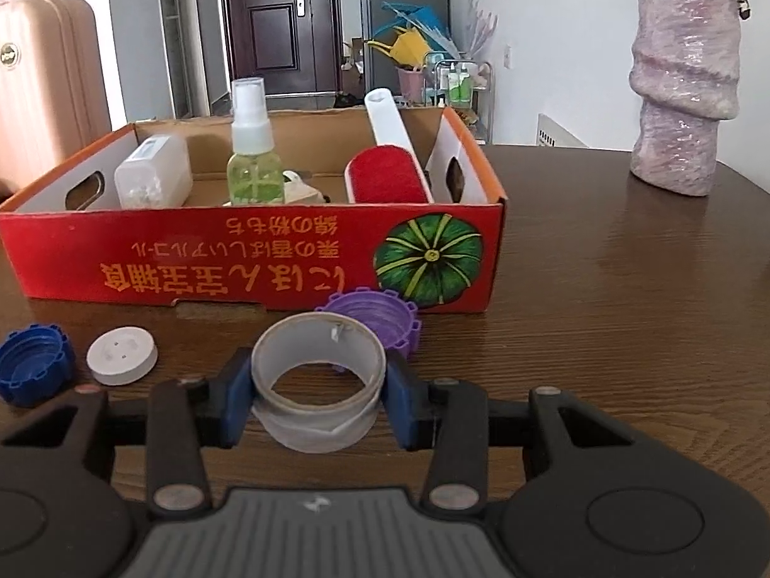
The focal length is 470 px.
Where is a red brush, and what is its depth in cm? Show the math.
Position in the image: (381, 173)
Endpoints: (345, 174), (422, 174)
Apparent size = 422 - 345 = 77 px
Real size ≈ 5.4 cm
Depth = focal length × real size / apparent size = 470 × 5.4 / 77 = 33.0 cm
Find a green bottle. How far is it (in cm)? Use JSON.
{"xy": [252, 171], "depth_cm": 25.0}
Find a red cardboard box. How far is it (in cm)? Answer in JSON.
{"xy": [70, 241], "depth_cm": 26.1}
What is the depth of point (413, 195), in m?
0.292
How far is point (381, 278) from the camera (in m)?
0.249
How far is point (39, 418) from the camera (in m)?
0.073
